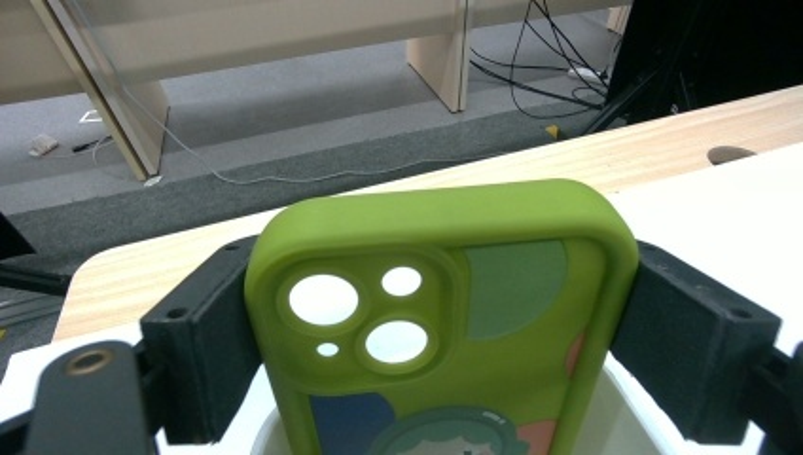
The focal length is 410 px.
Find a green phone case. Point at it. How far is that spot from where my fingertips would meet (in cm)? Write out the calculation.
Where the fingertips would meet: pixel (435, 255), depth ≈ 11.4 cm
Green phone case: pixel (436, 298), depth ≈ 8.2 cm
Forward = object depth - fingertip depth = 8.2 - 11.4 = -3.2 cm
Right of the fingertips ≈ -0.2 cm
Down from the fingertips ≈ 0.7 cm
Distance = √(forward² + right² + down²) = √((-3.2)² + (-0.2)² + 0.7²) = 3.3 cm
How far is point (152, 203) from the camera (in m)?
1.412
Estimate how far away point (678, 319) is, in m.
0.073
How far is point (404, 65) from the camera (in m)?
2.092
